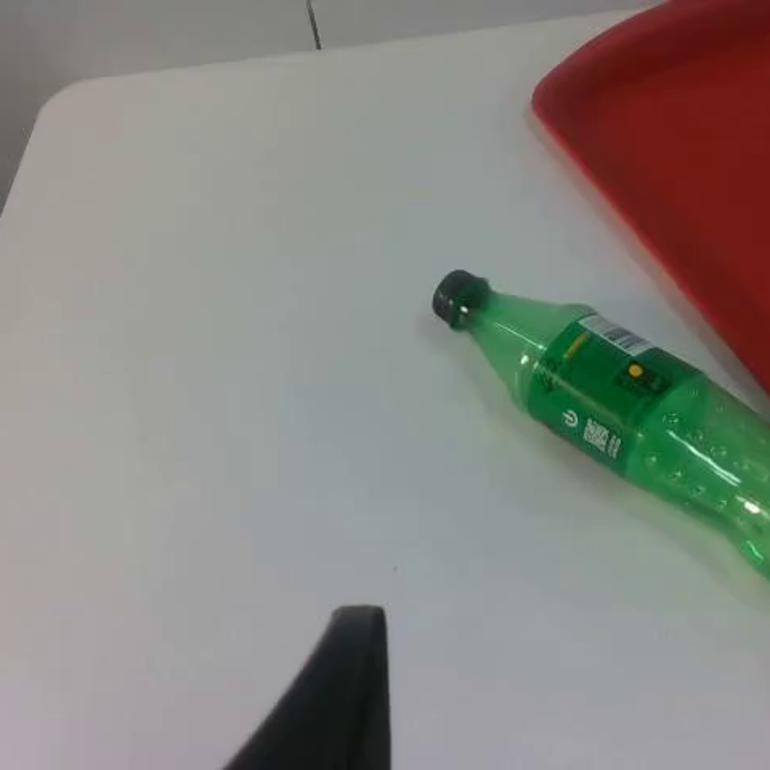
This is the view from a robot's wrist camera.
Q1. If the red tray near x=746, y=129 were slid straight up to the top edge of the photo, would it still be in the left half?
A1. No

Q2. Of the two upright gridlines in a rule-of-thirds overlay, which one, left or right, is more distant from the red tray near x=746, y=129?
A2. Left

